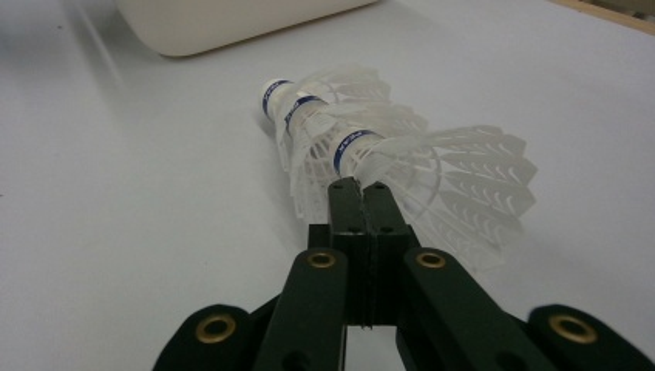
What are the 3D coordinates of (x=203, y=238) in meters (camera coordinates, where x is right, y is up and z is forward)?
(-0.056, -0.024, 0.153)

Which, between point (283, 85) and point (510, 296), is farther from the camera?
point (283, 85)

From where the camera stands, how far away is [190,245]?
150 millimetres

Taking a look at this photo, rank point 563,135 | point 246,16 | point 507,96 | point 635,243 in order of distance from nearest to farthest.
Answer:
point 635,243
point 563,135
point 507,96
point 246,16

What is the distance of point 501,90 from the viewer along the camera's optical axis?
230 millimetres

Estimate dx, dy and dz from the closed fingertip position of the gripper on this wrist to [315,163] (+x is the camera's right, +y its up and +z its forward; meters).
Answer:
(-0.013, 0.015, 0.022)

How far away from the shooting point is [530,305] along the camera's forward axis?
0.129 m

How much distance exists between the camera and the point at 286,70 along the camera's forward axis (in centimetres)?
25.0

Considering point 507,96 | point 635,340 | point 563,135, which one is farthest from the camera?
point 507,96

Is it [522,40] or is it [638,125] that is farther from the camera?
[522,40]

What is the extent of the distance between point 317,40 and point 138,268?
22.0 cm

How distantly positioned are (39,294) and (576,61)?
0.360 metres

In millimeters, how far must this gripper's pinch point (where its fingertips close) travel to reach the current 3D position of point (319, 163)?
28

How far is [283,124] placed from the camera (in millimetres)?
166

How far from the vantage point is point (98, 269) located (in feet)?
0.468

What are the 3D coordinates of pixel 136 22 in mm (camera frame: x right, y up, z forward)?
(-136, 116, 238)

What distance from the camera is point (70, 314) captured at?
0.130 m

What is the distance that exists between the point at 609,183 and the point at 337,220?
172mm

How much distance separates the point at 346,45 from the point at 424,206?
0.208 meters

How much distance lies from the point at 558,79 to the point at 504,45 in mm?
56

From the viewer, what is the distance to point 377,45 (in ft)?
0.899

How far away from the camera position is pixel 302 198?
136mm

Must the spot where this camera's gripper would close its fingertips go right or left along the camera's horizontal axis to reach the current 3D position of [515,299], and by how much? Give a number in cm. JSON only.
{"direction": "right", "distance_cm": 6.5}

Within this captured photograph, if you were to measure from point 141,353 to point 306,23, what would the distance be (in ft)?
0.919

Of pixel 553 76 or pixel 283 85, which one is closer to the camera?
pixel 283 85

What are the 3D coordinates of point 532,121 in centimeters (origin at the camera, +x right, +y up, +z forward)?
(12.7, 4.0, 20.7)

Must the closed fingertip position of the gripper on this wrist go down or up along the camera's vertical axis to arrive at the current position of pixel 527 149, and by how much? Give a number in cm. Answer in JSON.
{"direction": "up", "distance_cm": 2.7}
